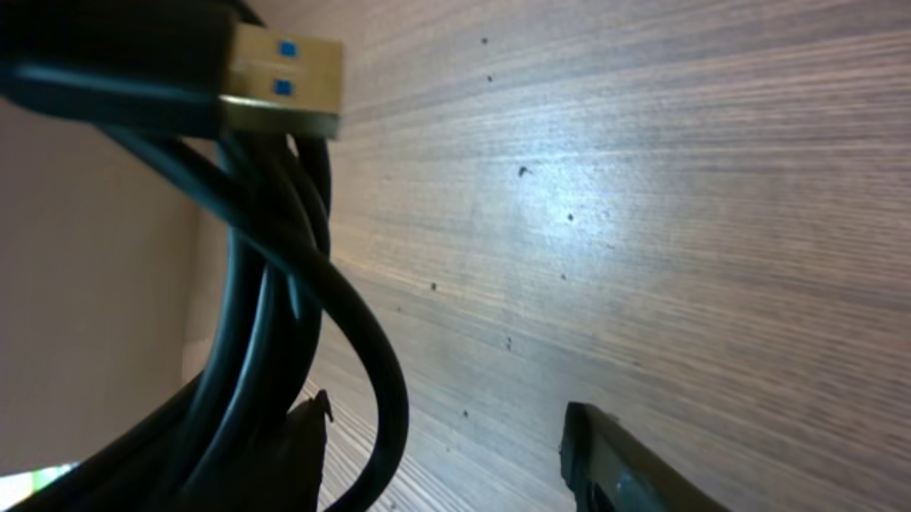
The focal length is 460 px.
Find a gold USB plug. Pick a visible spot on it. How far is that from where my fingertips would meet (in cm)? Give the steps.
Where the fingertips would meet: at (449, 424), depth ≈ 9.5 cm
Gold USB plug: at (286, 64), depth ≈ 6.3 cm
Ahead = object depth - fingertip depth = 6.3 - 9.5 = -3.2 cm
Right of the fingertips ≈ -2.2 cm
Down from the fingertips ≈ -6.1 cm
Distance = √(ahead² + right² + down²) = √((-3.2)² + (-2.2)² + (-6.1)²) = 7.2 cm
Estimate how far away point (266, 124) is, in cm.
6.4
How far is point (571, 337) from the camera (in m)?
0.253
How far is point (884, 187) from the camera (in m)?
0.167
